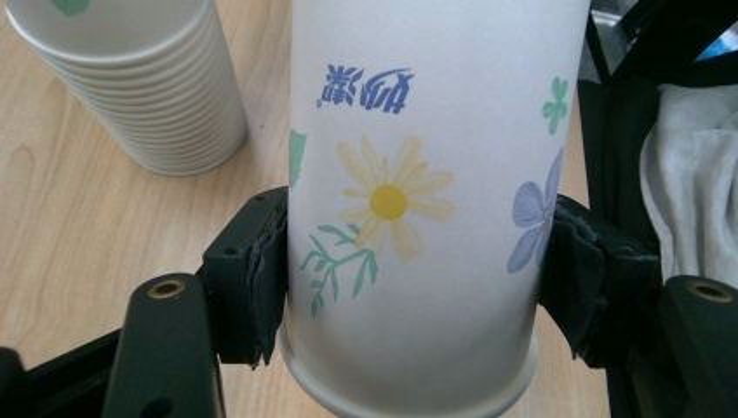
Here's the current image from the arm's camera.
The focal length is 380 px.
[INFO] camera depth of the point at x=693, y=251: 9 in.
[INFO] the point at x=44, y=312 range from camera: 7 in.
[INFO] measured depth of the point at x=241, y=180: 9 in.
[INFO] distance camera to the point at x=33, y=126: 9 in.
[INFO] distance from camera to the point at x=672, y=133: 10 in.
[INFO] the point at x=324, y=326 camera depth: 3 in.
